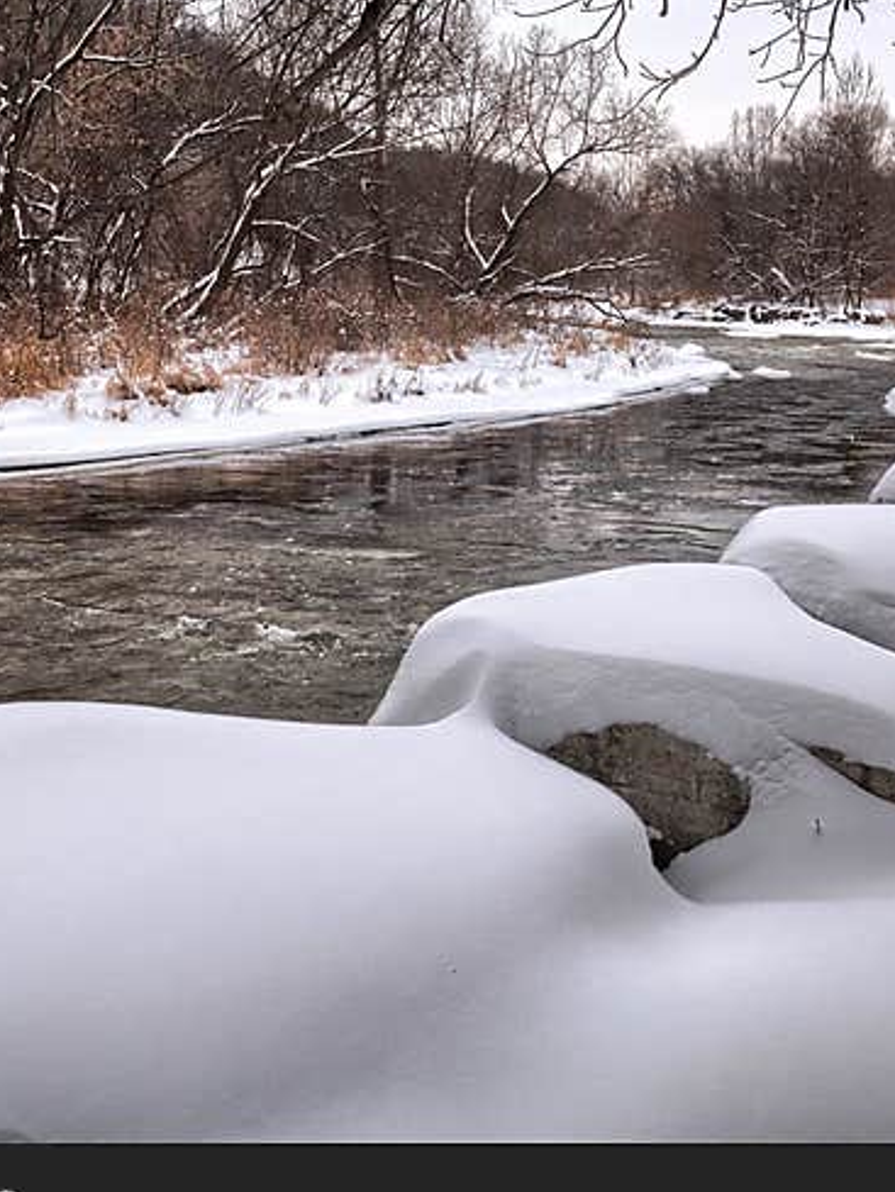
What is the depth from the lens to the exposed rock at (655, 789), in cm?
228.9
